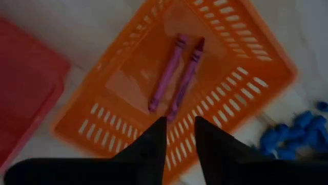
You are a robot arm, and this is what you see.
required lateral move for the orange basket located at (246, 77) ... right
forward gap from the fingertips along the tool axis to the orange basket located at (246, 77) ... 4.8 cm
